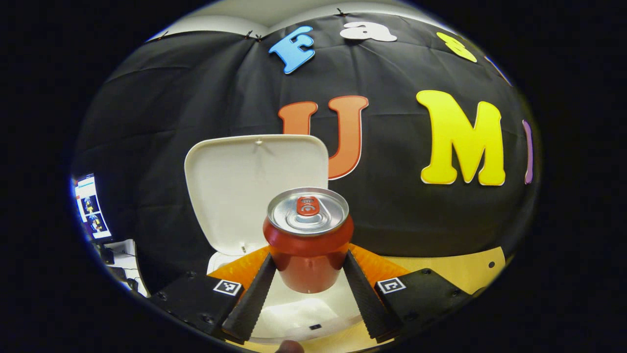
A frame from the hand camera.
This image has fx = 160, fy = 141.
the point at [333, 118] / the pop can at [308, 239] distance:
16.8in
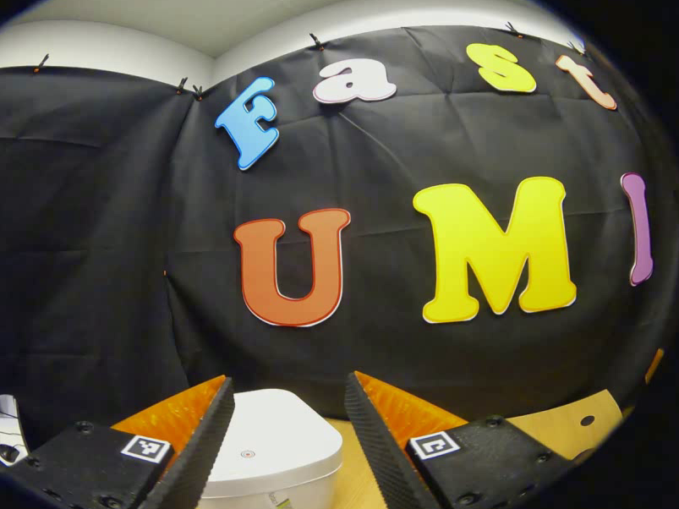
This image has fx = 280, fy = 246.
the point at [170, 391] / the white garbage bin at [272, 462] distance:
26.7in
